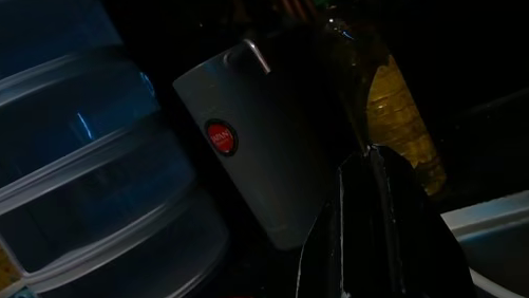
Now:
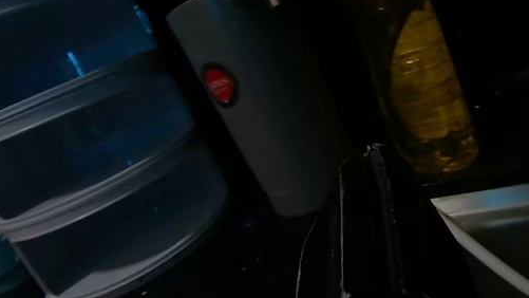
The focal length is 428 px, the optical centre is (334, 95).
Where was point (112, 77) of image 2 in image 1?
[125, 138]
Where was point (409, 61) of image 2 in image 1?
[380, 106]
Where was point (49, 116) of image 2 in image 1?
[71, 176]
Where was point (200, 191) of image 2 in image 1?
[203, 236]
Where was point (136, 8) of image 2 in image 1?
[142, 76]
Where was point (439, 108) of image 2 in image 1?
[409, 143]
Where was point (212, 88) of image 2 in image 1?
[215, 140]
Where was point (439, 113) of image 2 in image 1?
[410, 148]
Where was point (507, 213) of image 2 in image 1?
[472, 228]
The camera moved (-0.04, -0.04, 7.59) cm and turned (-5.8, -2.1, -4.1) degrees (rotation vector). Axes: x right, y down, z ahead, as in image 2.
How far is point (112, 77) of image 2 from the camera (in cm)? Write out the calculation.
In image 1: (125, 138)
Lens distortion: small
With the camera's turn undone = (125, 138) rotated by (5.8, 2.1, 4.1) degrees = (144, 80)
Parallax in x = 144 - 112 = 32 px
Pixels from centre = 144 - 334 = -190 px
Depth = (focal length * move right - pixels from centre * move ahead) / parallax = (428 * (-0.04) - (-190) * 7.59) / 32 = (-17.12 - (-1442.1)) / 32 = 1424.98 / 32 = 44.5 cm
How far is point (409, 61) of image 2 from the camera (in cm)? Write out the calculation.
In image 1: (380, 106)
Lens distortion: small
With the camera's turn undone = (380, 106) rotated by (5.8, 2.1, 4.1) degrees = (397, 66)
Parallax in x = 397 - 409 = -12 px
Pixels from centre = 397 - 334 = 63 px
Depth = (focal length * move right - pixels from centre * move ahead) / parallax = (428 * (-0.04) - 63 * 7.59) / (-12) = (-17.12 - 478.17) / (-12) = -495.29 / (-12) = 41.3 cm
